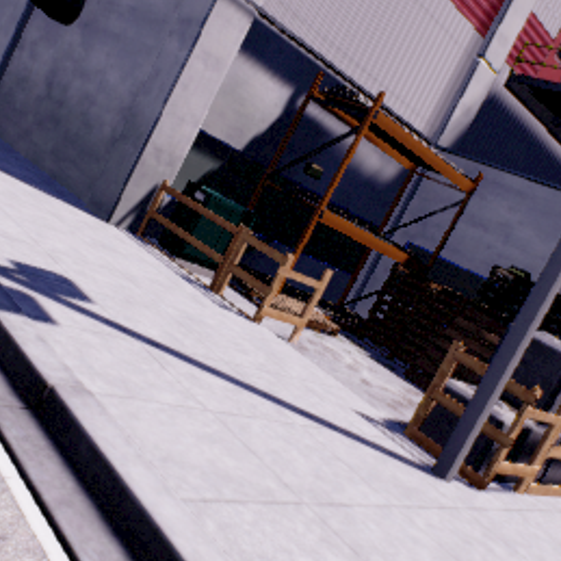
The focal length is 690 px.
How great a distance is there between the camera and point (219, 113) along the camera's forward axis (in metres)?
13.7

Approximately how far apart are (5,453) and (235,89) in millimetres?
10652

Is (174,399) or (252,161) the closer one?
(174,399)

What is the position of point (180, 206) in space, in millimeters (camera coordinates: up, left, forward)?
(1456, 1971, 13301)

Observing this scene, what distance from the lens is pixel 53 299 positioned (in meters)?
6.70

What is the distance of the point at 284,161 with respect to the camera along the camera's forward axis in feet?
50.3

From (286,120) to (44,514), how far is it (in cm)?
1210

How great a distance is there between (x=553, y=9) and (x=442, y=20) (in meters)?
4.69

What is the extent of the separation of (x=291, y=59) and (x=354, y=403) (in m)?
8.16

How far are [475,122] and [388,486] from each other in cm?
1483

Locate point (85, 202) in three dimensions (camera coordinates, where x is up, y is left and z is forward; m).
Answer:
(1.61, 4.01, 13.82)

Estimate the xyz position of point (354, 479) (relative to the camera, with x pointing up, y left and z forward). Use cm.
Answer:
(-173, -62, 623)

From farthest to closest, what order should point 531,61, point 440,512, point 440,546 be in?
point 531,61, point 440,512, point 440,546

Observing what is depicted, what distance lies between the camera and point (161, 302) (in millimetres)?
8928

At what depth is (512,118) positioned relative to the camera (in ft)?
66.7

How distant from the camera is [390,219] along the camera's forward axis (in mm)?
18525

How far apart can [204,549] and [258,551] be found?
463 mm

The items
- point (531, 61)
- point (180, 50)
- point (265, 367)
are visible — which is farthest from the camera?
point (531, 61)

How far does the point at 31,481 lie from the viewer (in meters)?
4.00

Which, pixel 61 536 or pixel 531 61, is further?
pixel 531 61

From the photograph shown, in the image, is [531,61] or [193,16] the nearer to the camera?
[193,16]

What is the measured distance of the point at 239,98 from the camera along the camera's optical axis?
1381 cm

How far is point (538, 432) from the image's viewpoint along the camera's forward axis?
9059 mm
